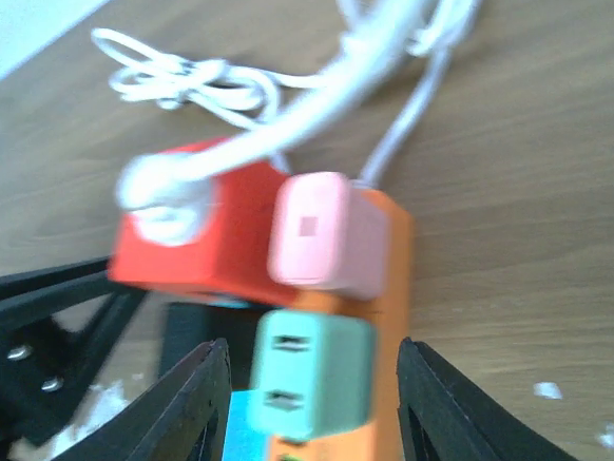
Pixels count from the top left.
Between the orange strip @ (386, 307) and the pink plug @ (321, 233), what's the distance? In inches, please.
Approximately 2.1 in.
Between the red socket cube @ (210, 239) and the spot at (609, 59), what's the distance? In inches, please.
Approximately 7.4 in.
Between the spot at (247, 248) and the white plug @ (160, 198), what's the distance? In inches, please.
Approximately 1.7 in.
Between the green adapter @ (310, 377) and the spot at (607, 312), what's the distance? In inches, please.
Approximately 4.6 in.
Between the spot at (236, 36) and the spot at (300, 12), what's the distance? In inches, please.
Approximately 2.4 in.
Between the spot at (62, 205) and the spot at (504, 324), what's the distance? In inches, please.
Approximately 16.4 in.
